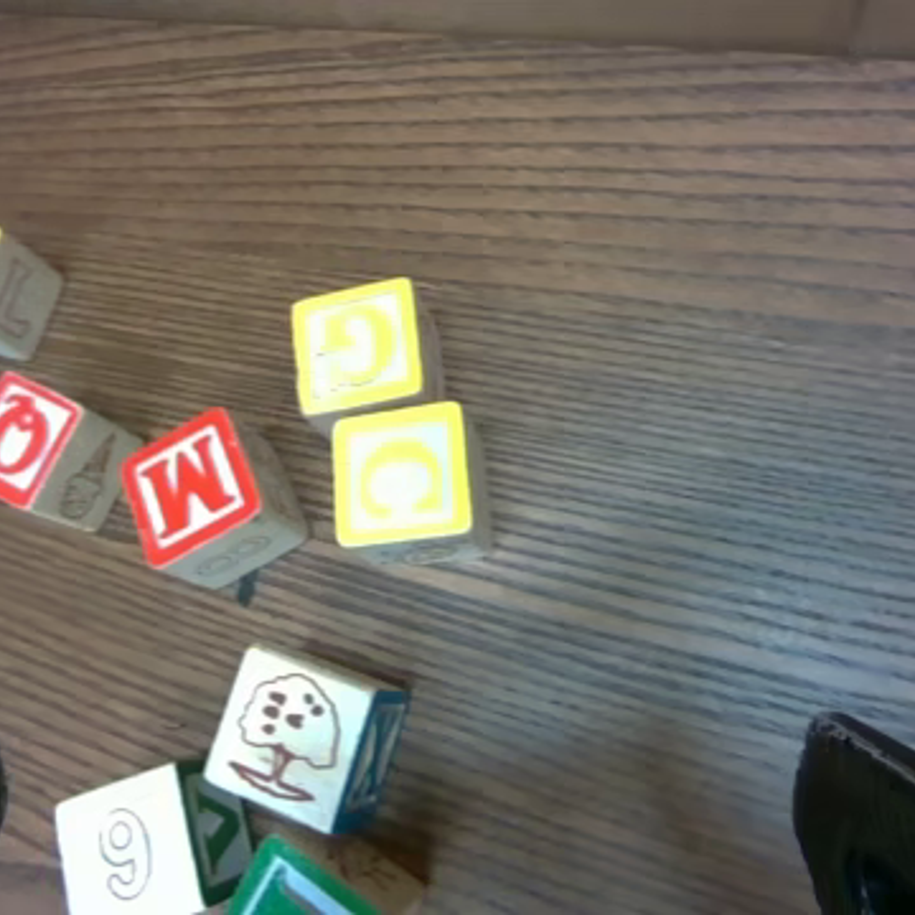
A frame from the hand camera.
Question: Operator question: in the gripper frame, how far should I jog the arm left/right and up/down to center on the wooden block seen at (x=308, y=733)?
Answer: It's 0.7 inches to the left and 2.0 inches down.

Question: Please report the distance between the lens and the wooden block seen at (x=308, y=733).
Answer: Depth: 6.6 inches.

